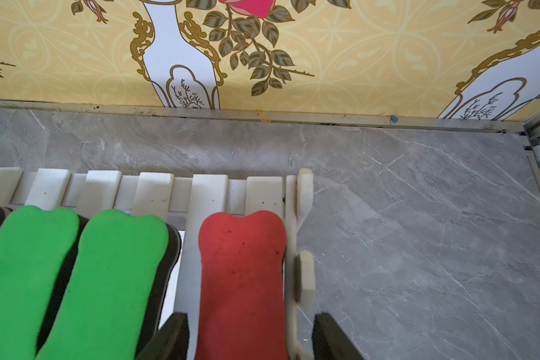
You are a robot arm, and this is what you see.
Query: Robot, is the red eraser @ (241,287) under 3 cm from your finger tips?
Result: Yes.
